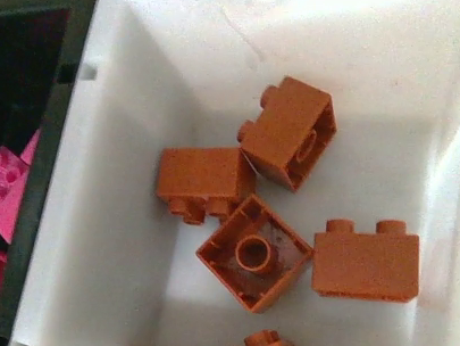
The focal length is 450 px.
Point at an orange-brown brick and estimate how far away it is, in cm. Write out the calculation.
Position in the image: (200, 181)
Endpoints: (157, 186), (254, 186)
Size in pixels = 254 - 157 = 97 px
Actual size: about 3.8 cm
Depth = focal length * actual size / size in pixels = 450 * 3.8 / 97 = 17.6 cm
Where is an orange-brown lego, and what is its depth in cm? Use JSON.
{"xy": [284, 143], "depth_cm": 15.8}
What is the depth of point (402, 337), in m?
0.160
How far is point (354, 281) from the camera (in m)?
0.139
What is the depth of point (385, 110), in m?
0.167
